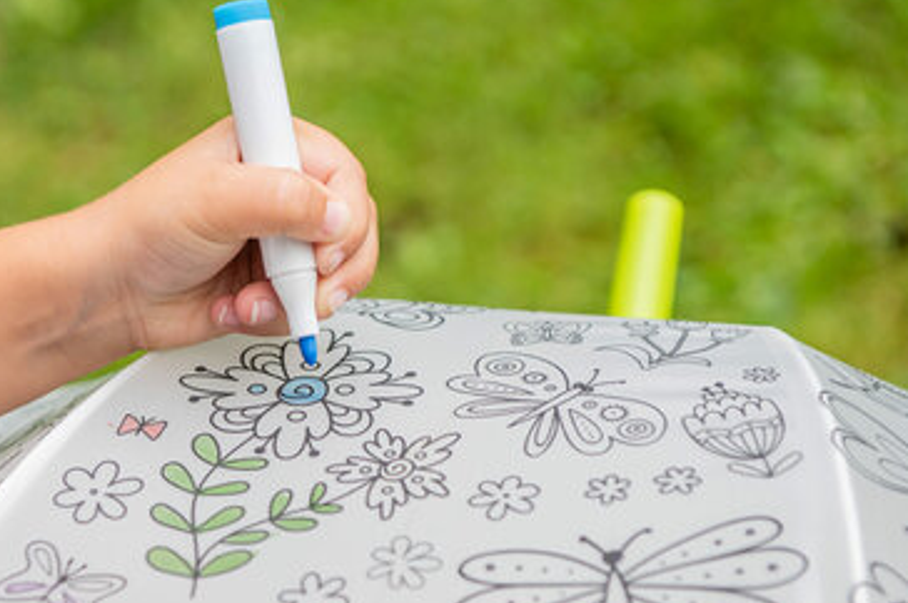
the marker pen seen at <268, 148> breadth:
1.7 centimetres.
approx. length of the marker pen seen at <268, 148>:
11.5 centimetres.
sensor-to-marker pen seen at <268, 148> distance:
70.1 centimetres.
